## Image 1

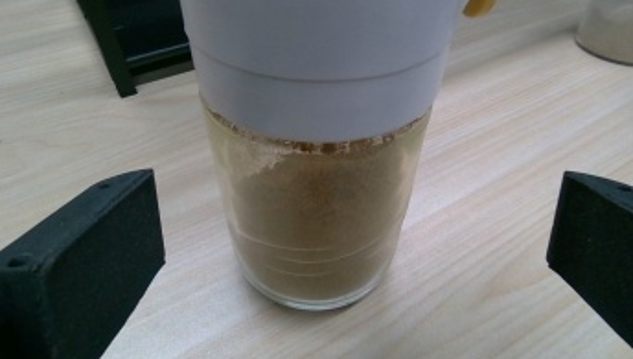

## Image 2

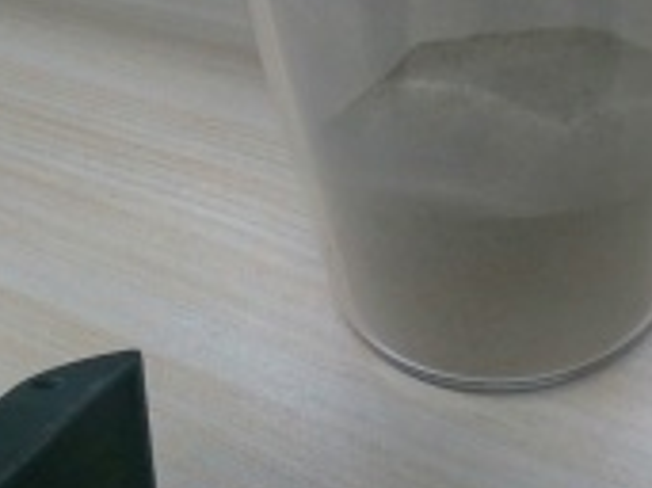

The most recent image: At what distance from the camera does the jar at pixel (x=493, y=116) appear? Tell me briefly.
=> The distance between the lens and the jar at pixel (x=493, y=116) is 5.0 inches.
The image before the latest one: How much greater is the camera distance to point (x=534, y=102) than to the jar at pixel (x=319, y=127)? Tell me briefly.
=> Behind the jar at pixel (x=319, y=127), at a greater camera distance, sits point (x=534, y=102), by 7.4 inches.
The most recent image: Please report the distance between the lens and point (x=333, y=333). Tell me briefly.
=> The distance from the camera to point (x=333, y=333) is 7.8 inches.
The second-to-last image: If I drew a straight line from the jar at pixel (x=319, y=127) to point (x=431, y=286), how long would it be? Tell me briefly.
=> distance from the jar at pixel (x=319, y=127) to point (x=431, y=286) is roughly 4.6 inches
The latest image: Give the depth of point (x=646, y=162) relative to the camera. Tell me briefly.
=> The z-distance from the camera to point (x=646, y=162) is 5.5 inches.
